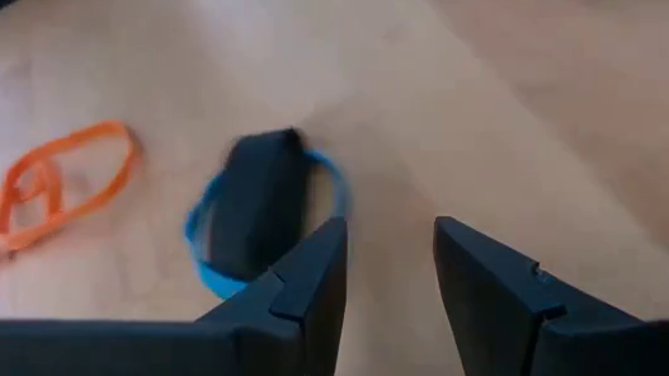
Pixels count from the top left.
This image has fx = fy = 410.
- Distance from the jaw tips to the orange strip seen at 45,186 along the approach axis?
(A) 0.016 metres
(B) 0.066 metres
(C) 0.134 metres
(D) 0.032 metres
- B
- Left/right offset of the orange strip seen at 45,186 with respect to the end effector?
(A) right by 0.146 metres
(B) left by 0.146 metres
- B
